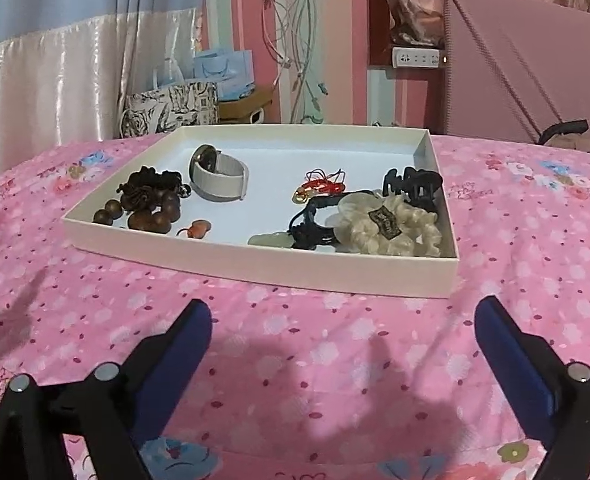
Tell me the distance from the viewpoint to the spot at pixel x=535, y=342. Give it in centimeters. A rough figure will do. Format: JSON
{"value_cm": 7}

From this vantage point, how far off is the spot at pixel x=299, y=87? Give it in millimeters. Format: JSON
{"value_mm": 1053}

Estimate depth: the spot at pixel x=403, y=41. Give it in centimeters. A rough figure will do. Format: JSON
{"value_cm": 90}

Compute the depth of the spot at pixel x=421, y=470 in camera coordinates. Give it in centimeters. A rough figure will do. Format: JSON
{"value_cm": 12}

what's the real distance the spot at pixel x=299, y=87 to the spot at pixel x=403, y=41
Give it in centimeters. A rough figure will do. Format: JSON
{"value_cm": 36}

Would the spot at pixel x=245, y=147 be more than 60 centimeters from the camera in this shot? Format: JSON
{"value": false}

